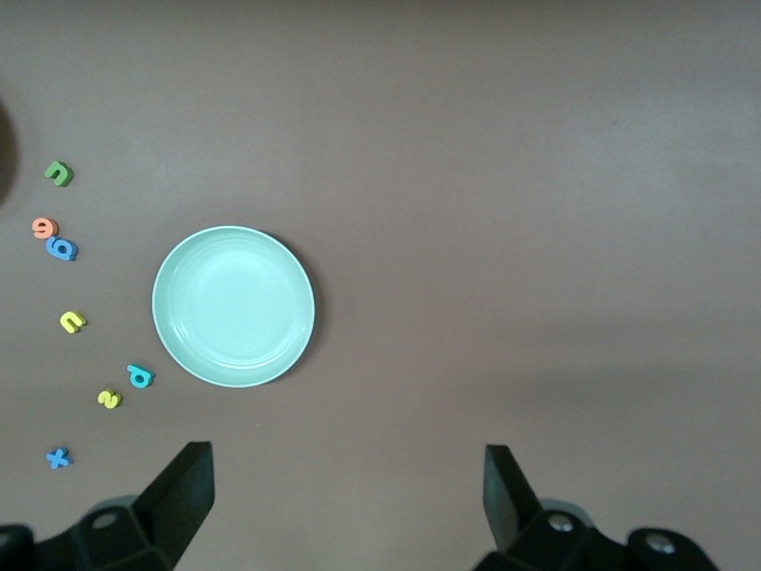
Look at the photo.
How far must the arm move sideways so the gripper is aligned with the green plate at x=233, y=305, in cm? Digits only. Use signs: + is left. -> +17.3
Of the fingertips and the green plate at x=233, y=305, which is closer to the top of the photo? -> the green plate at x=233, y=305
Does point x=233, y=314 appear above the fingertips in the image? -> yes
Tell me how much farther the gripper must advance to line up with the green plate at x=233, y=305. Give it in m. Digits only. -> 0.414
